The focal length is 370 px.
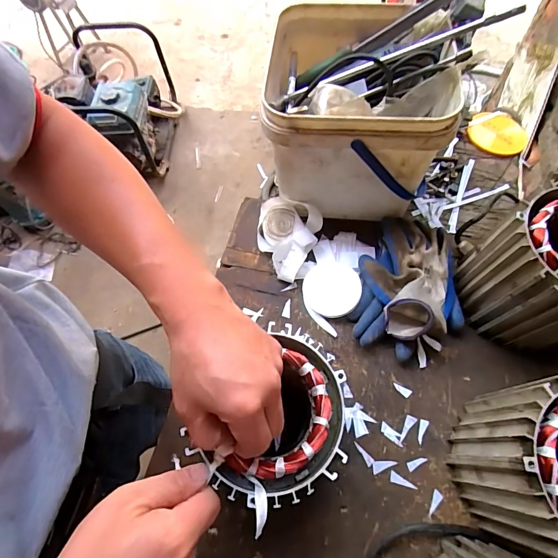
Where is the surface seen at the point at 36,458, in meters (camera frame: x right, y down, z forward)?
(-0.188, 0.139, 0.296)

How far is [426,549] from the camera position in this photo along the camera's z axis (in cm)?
39.2

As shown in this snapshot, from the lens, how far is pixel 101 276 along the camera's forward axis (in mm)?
1370

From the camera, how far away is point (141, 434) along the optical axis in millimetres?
498

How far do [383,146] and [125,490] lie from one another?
1.243 ft

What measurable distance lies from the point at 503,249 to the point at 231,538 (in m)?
0.413

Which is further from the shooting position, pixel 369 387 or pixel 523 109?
pixel 523 109

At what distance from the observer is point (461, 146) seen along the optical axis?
58.3 centimetres

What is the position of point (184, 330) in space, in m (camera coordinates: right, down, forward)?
(-0.067, 0.036, 0.269)

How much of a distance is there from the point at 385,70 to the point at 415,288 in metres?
0.256

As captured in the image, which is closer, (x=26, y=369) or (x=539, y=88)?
(x=26, y=369)

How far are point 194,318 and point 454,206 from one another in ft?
1.460

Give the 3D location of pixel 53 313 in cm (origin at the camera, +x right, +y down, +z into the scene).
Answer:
(-23.4, 3.6, 38.9)

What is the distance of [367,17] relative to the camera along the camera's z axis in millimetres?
450

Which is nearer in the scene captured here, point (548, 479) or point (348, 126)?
point (548, 479)

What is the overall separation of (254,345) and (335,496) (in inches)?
9.60

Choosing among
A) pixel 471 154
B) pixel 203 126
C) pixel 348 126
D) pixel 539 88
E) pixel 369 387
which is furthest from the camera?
pixel 203 126

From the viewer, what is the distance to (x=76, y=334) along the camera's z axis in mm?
392

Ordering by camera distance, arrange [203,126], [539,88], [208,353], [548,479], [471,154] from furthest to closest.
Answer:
[203,126], [539,88], [471,154], [548,479], [208,353]

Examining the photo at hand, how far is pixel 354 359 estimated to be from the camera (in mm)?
470

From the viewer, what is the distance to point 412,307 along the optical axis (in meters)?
0.440

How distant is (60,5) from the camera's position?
61.10 inches

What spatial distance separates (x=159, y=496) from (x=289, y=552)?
0.206 meters
